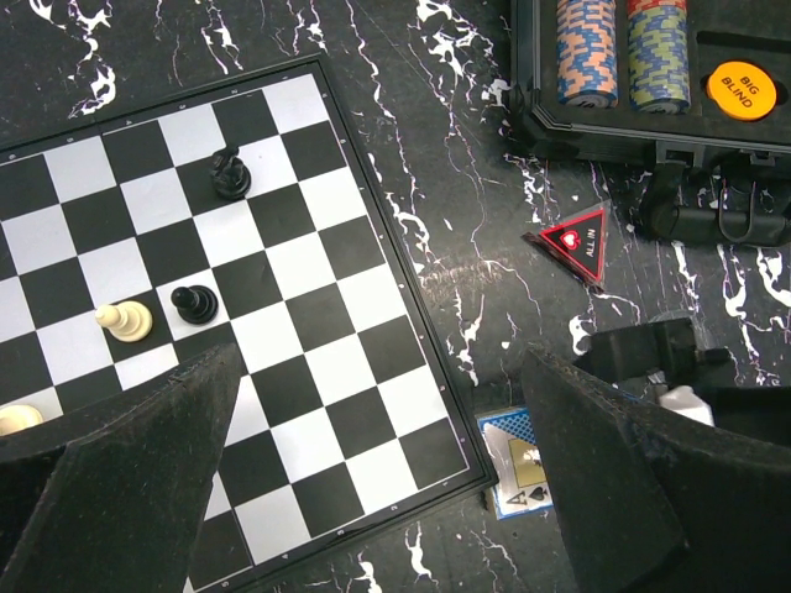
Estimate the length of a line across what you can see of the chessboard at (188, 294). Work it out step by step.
Physical span: about 30.3 cm
Opposite edges: (117, 117), (296, 561)
Apparent span = sqrt((296 - 117)^2 + (561 - 117)^2) = 479 px
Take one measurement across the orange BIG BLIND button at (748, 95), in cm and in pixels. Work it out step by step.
Physical span: about 4.9 cm
Opposite edges: (719, 66), (767, 114)
Apparent span = sqrt((767 - 719)^2 + (114 - 66)^2) = 68 px
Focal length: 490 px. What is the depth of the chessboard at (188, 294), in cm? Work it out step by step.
Depth = focal length * physical span / apparent span = 490 * 30.3 / 479 = 31.0 cm
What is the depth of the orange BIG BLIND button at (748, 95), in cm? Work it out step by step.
Depth = focal length * physical span / apparent span = 490 * 4.9 / 68 = 35.3 cm
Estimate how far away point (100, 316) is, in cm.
25.4
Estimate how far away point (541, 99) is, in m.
0.317
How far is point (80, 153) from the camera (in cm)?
30.6
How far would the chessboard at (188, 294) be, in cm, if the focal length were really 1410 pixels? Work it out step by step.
Depth = focal length * physical span / apparent span = 1410 * 30.3 / 479 = 89.2 cm
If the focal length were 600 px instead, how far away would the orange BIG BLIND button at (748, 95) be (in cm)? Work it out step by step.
Depth = focal length * physical span / apparent span = 600 * 4.9 / 68 = 43.2 cm
